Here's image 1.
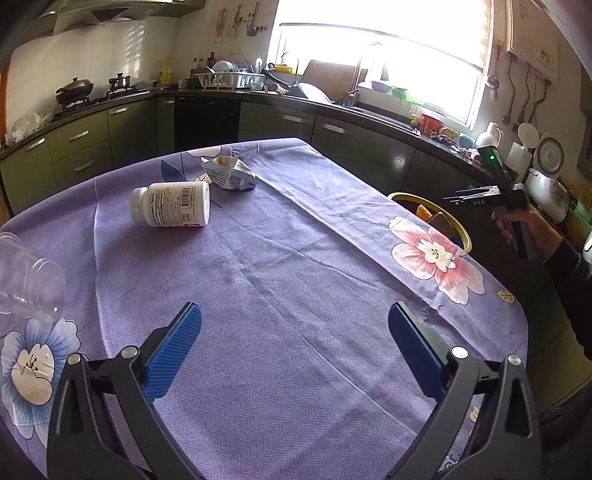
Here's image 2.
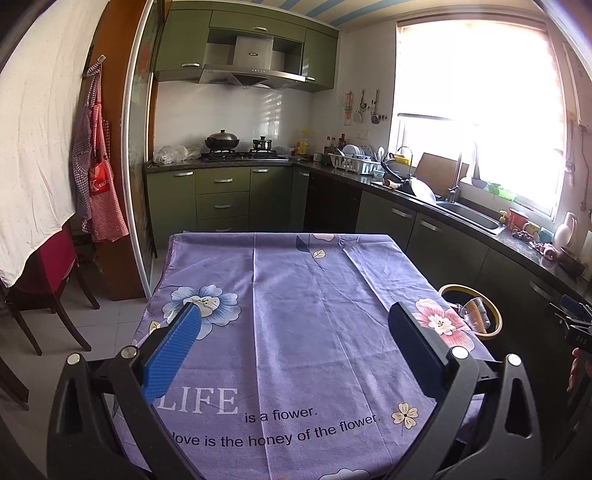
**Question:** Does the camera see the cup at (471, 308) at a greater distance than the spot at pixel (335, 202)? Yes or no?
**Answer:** No

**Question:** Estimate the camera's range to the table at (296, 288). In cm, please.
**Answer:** 44.4 cm

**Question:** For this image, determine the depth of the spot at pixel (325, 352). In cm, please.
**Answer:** 30.6 cm

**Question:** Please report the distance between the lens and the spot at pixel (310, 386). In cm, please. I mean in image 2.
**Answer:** 25.3 cm

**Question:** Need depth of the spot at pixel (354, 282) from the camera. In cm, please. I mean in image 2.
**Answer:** 47.6 cm

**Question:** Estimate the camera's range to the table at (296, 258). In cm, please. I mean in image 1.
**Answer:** 21.4 cm

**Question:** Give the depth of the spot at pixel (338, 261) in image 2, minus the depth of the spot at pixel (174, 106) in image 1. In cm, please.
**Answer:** -58.3 cm

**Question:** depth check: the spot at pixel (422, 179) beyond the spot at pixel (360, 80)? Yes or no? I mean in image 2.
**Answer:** No

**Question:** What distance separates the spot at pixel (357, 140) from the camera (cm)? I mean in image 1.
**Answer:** 76.8 cm

